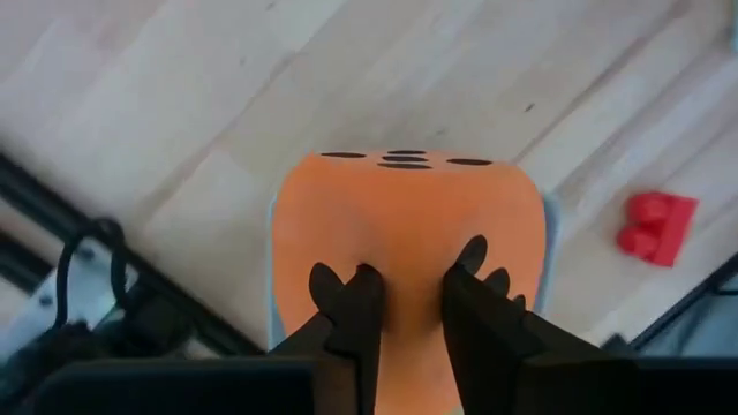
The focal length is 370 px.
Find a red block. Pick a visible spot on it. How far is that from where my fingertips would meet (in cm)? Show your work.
Where the fingertips would meet: pixel (406, 276), depth ≈ 11.0 cm
Red block: pixel (653, 226), depth ≈ 32.8 cm
Ahead = object depth - fingertip depth = 32.8 - 11.0 = 21.8 cm
Right of the fingertips ≈ 24.0 cm
Down from the fingertips ≈ -0.5 cm
Distance = √(ahead² + right² + down²) = √(21.8² + 24.0² + (-0.5)²) = 32.4 cm
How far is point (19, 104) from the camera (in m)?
0.282
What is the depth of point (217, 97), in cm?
29.1
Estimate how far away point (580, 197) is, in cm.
33.6
